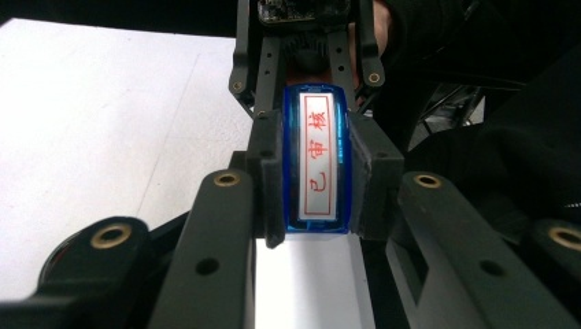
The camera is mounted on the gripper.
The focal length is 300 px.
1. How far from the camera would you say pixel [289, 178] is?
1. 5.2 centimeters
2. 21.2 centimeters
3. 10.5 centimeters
3
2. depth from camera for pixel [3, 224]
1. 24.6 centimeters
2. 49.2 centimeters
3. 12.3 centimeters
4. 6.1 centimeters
1
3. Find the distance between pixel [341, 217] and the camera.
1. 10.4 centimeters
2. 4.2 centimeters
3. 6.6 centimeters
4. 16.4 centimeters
1
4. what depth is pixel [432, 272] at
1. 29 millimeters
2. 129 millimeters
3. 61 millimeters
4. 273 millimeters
3
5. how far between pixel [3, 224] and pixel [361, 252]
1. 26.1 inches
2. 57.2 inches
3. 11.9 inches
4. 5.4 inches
3
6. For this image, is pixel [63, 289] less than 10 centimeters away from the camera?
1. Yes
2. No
1
